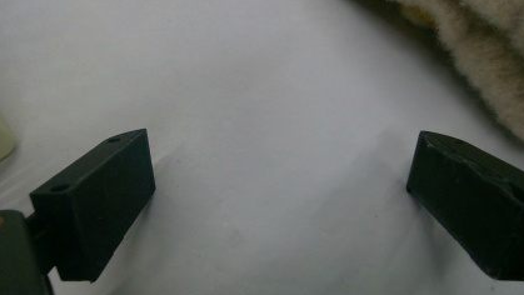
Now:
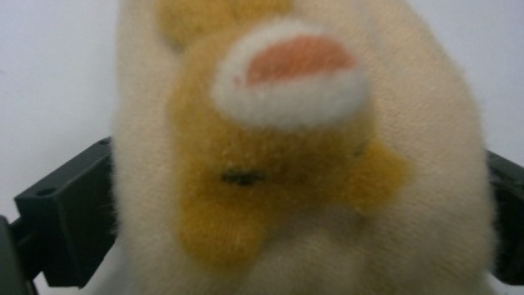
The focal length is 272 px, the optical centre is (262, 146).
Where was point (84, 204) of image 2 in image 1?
on the gripper
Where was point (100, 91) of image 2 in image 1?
out of view
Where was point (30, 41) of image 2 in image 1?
out of view
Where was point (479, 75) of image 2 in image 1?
out of view
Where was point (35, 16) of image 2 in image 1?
out of view
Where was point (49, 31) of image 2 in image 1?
out of view
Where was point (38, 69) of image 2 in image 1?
out of view
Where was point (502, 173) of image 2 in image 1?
on the gripper
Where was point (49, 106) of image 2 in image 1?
out of view
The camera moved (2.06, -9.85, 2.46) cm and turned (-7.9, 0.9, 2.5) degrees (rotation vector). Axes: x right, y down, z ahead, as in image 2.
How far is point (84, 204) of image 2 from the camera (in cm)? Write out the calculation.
Same point in image 1: it moves with the camera, so can't triangulate
Depth by eye ≈ 6.2 cm
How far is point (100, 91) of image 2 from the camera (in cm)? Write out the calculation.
Same point in image 1: out of view, so can't triangulate
Depth by eye ≈ 10.9 cm
